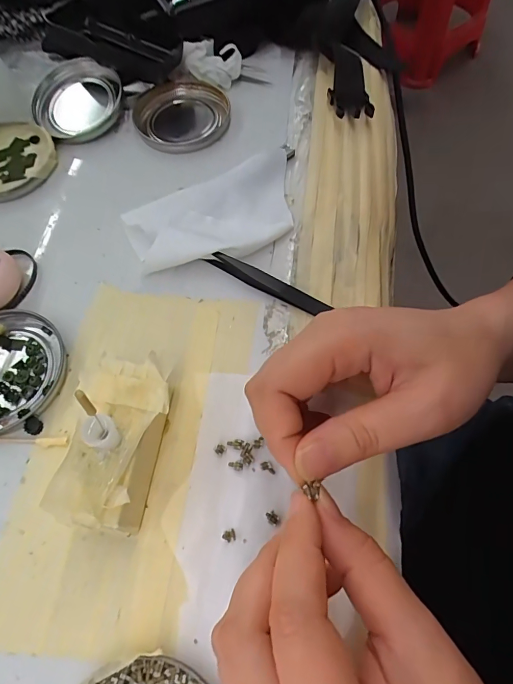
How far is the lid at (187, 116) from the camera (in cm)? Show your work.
Endpoints: (132, 115), (230, 115)
Physical size ≈ 8.2 cm
Size in the image = 230 − 132 = 98 px
Focal length ≈ 410 px
Distance = focal length × physical size ÷ size in the image = 410 × 8.2 ÷ 98 = 34.3 cm
